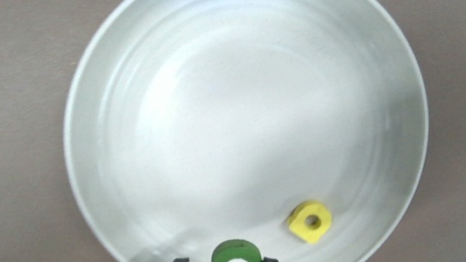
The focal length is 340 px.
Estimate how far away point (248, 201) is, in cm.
21.4
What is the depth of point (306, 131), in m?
0.206
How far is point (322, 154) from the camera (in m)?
0.211
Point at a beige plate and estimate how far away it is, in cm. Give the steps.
Position in the image: (229, 76)
Endpoints: (65, 112), (428, 130)
Apparent size = sqrt((428 - 65)^2 + (130 - 112)^2) = 363 px
Real size: about 19.5 cm
Distance from the camera = focal length * real size / apparent size = 340 * 19.5 / 363 = 18.3 cm
